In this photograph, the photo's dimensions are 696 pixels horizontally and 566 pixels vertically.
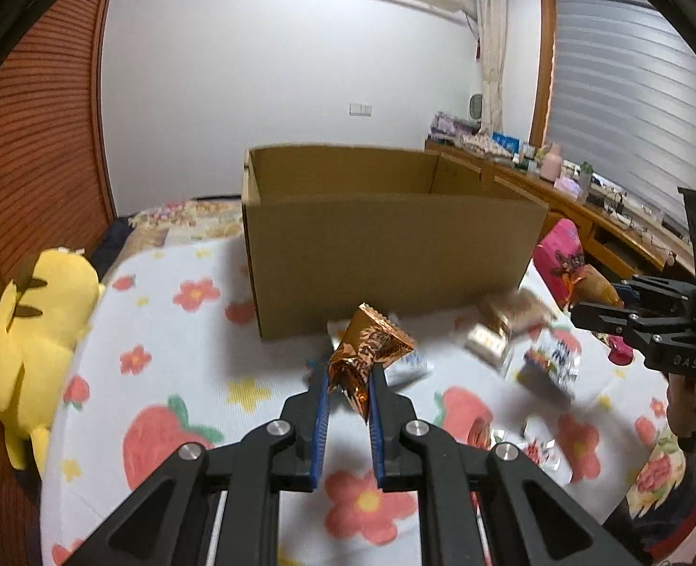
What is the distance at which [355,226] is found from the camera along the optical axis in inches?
7.84

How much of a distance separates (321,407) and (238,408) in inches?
5.13

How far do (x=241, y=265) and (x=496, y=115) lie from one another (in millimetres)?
2218

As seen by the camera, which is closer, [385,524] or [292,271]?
[385,524]

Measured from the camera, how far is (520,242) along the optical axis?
0.271 meters

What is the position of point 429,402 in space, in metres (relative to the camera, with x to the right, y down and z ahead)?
(0.062, 0.089, 0.201)

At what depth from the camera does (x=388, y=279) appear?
24.1 cm

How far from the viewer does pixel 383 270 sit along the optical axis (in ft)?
0.762

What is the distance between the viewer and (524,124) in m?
1.584

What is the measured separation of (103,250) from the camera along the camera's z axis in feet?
2.328

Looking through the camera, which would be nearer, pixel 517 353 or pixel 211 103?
pixel 517 353

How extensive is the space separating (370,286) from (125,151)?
219.5cm

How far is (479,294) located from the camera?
298 millimetres

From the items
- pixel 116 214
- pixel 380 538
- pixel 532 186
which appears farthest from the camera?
pixel 532 186

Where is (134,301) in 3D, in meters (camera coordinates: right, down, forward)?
(-0.240, 0.018, 0.263)

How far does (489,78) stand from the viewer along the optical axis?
1572 mm

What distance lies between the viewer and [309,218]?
18.5 cm

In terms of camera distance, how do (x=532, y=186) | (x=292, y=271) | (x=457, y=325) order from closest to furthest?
(x=292, y=271) → (x=457, y=325) → (x=532, y=186)

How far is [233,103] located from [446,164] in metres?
1.792

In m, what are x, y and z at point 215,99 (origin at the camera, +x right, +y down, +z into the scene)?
(-0.877, -1.227, 1.514)

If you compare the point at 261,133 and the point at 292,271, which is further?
the point at 261,133

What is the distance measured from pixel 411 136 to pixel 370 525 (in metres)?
2.444

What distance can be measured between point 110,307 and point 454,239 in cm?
36.5
